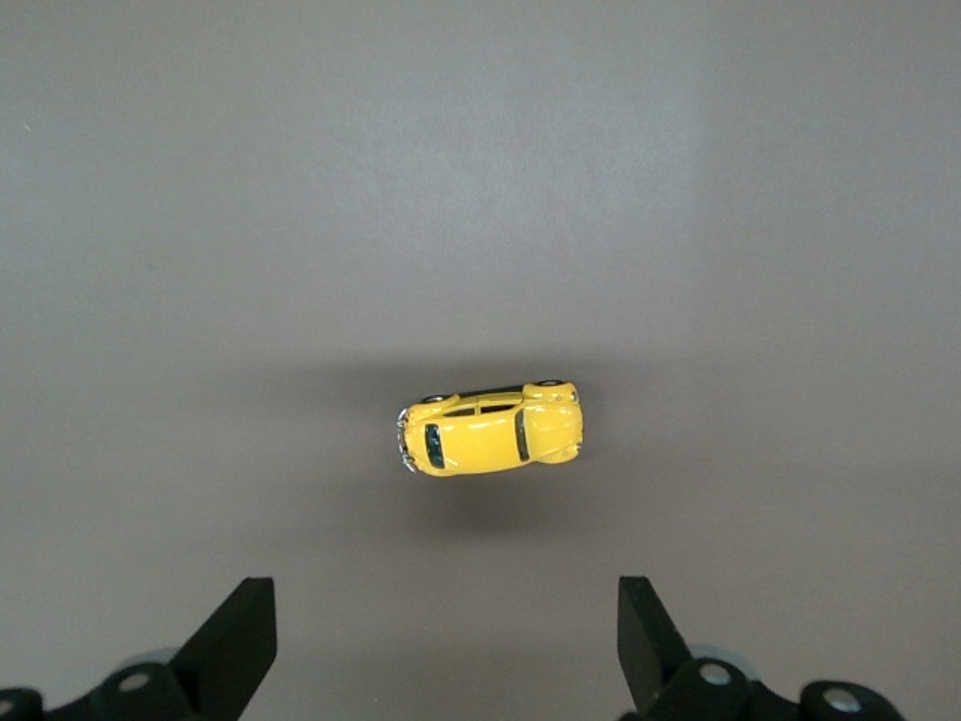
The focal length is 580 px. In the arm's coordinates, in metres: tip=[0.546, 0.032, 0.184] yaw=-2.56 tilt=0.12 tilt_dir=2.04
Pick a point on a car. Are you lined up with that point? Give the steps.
Car: at (488, 428)
Going straight down, the gripper lands at: (470, 418)
Error right in the picture ≈ 0.011 m
Error up in the picture ≈ -0.006 m
Picture right, in the arm's axes = (cos(yaw), sin(yaw)) = (cos(-2.56), sin(-2.56)) = (-0.836, -0.549)
Picture up, in the arm's axes = (-sin(yaw), cos(yaw)) = (0.549, -0.836)
Move = error right * picture right + error up * picture up = 0.011 * (-0.836, -0.549) + (-0.006) * (0.549, -0.836) = (-0.012, -0.001) m
Goal = tip + move = (0.546, 0.032) + (-0.012, -0.001) = (0.534, 0.031) m
Length of the move = sqrt((-0.012)^2 + (-0.001)^2) = 0.012 m
Lined up (within 0.02 m)? 0.012 < 0.02, so yes
